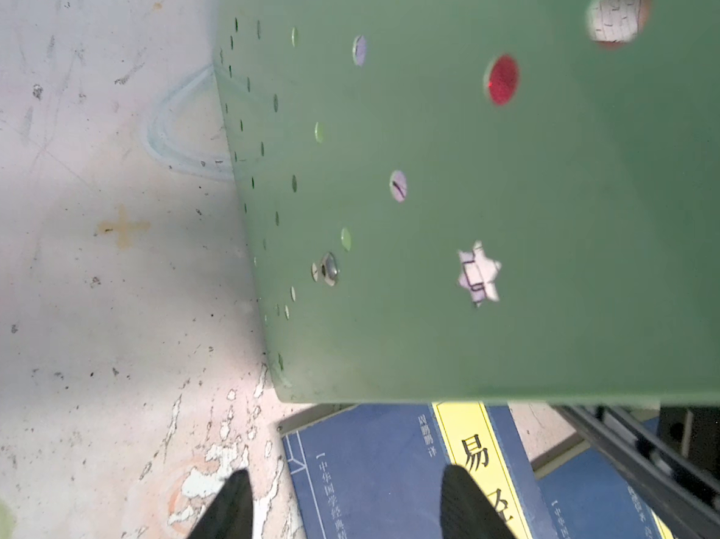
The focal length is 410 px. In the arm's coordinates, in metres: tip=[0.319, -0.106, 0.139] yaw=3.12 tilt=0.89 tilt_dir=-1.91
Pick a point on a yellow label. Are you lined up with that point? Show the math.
Yellow label: pixel (465, 423)
Where the gripper would land if it went straight down: (247, 449)
Error right in the picture ~ 0.117 m
Error up in the picture ~ 0.010 m
Picture right, in the arm's axes = (cos(yaw), sin(yaw)) = (cos(3.12), sin(3.12)) = (-1.000, 0.022)
Picture up, in the arm's axes = (-sin(yaw), cos(yaw)) = (-0.022, -1.000)
Move = error right * picture right + error up * picture up = 0.117 * (-1.000, 0.022) + 0.010 * (-0.022, -1.000) = (-0.117, -0.007) m
Target = tip + move = (0.319, -0.106) + (-0.117, -0.007) = (0.202, -0.113) m
Length of the move = sqrt((-0.117)**2 + (-0.007)**2) = 0.117 m
Lined up (within 0.02 m)? 0.117 >= 0.02, so no
